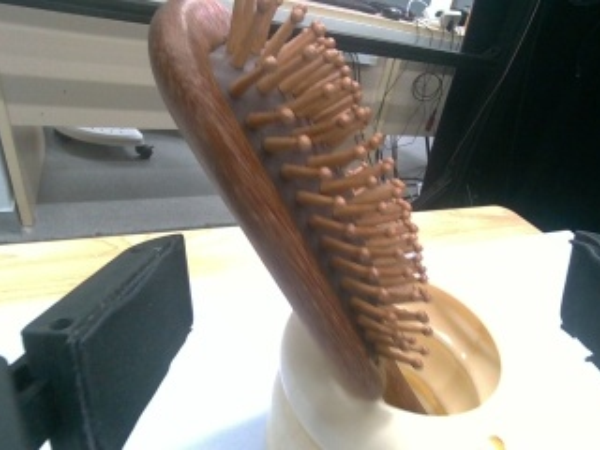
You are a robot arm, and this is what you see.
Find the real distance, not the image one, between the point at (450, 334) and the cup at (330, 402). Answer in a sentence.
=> My estimate is 7.3 centimeters.
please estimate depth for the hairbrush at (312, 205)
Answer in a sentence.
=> It's roughly 9.4 centimeters from the lens.
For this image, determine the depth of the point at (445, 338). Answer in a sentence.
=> Its depth is about 18.5 centimeters.
